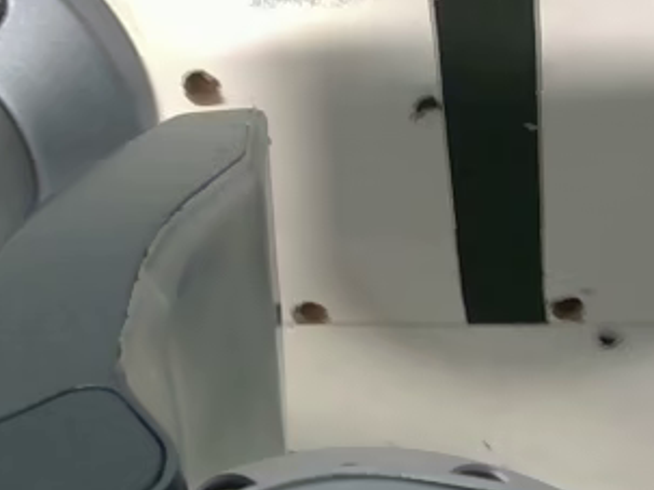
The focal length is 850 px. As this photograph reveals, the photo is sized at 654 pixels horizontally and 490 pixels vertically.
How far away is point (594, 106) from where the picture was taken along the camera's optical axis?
178mm

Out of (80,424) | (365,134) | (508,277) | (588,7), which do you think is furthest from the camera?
(508,277)

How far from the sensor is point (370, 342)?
232 millimetres

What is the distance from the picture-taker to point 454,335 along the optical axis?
22.5 cm

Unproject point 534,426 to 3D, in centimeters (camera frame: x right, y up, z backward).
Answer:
(5.7, -5.0, -24.4)

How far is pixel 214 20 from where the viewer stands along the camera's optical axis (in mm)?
177

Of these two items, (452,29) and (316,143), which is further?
(316,143)

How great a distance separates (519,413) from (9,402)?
7.43 inches

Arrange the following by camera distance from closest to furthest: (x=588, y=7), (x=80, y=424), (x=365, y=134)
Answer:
(x=80, y=424) → (x=588, y=7) → (x=365, y=134)

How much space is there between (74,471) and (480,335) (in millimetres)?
168

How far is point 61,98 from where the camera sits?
176mm

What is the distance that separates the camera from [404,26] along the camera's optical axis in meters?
0.172

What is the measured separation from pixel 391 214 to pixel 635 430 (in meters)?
0.096

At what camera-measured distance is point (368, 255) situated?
21.2 centimetres

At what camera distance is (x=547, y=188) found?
19.3cm

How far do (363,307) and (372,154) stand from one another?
1.89 inches

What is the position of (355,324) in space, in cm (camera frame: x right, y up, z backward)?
(0.7, -2.1, -22.9)

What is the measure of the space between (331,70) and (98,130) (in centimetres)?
5.3

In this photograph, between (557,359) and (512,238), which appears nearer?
(512,238)

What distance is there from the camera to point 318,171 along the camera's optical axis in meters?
0.198

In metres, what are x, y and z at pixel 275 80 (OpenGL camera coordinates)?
(-0.012, 0.036, -0.184)

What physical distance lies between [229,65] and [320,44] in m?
0.021

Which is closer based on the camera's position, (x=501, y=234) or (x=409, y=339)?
(x=501, y=234)
